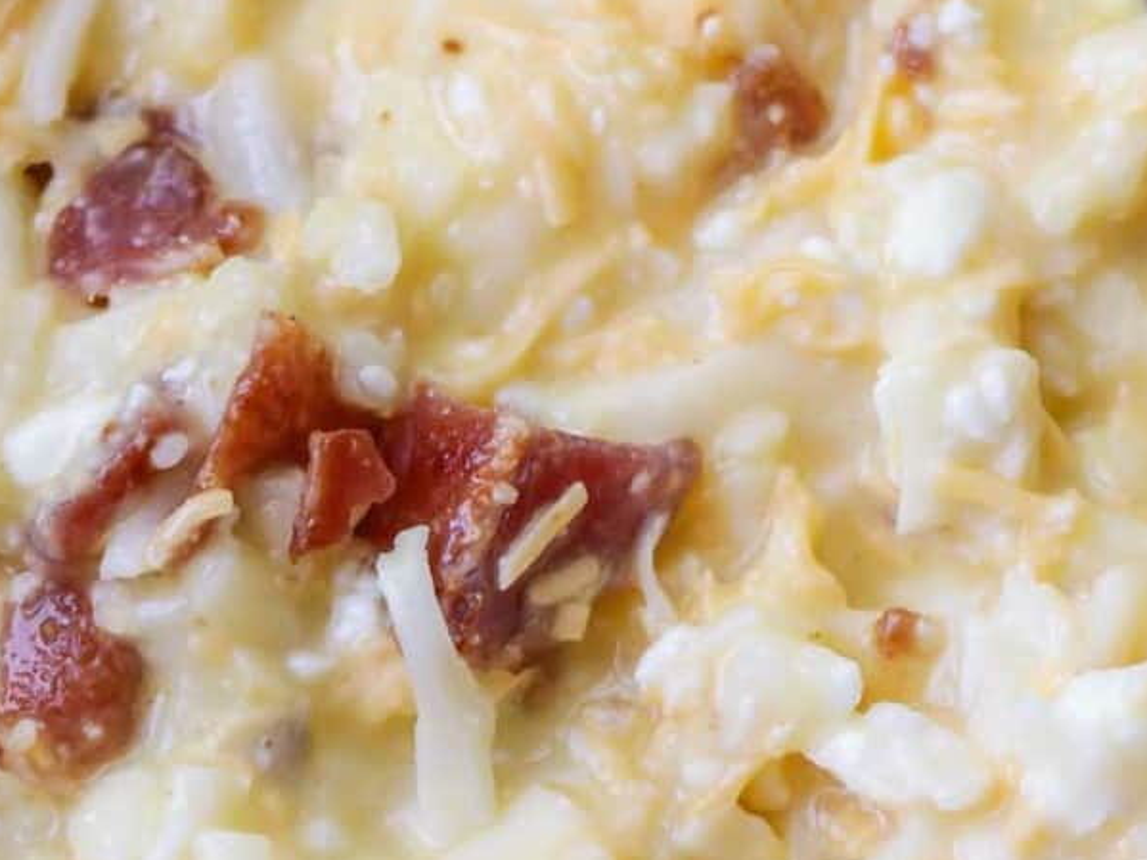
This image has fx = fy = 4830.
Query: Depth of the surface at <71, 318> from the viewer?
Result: In camera coordinates, the surface at <71, 318> has a depth of 315 mm.
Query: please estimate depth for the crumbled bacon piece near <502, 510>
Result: The z-distance from the camera to the crumbled bacon piece near <502, 510> is 306 mm.
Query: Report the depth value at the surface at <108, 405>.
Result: From the lens, the surface at <108, 405> is about 309 mm away.
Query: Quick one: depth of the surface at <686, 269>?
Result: Measured from the camera, the surface at <686, 269> is 317 mm away.
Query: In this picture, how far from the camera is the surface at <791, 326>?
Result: The surface at <791, 326> sits 312 mm from the camera.
